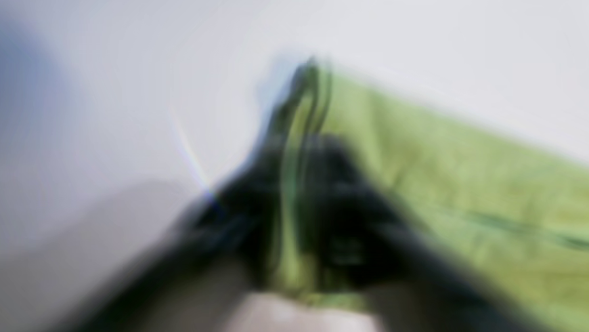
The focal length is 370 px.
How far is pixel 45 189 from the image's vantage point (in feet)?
0.540

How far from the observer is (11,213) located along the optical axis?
0.160 m

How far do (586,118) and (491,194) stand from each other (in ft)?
0.395

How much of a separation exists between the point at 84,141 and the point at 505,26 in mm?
267

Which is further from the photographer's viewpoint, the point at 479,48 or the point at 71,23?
the point at 479,48

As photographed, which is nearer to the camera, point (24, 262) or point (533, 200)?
point (24, 262)

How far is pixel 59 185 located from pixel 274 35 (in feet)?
0.415

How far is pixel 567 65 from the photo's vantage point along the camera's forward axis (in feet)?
0.881

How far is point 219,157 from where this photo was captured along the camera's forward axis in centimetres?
18.8

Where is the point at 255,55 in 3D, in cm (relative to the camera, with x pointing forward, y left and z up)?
(19.5, 2.0, 5.7)

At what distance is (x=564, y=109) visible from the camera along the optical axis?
0.265 m

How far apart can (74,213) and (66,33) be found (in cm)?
8.1

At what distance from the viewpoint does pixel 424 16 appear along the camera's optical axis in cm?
23.1

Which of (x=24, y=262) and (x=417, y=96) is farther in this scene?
(x=417, y=96)

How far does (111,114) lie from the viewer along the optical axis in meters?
0.174

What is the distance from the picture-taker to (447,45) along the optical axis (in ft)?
0.772

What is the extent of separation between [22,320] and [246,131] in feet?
0.429

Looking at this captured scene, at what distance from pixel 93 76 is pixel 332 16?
5.00 inches

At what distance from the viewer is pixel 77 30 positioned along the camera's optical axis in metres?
0.171

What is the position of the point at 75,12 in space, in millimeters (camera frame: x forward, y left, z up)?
(171, 99, 69)

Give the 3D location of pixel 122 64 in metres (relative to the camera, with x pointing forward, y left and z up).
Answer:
(0.176, 0.080, 0.047)
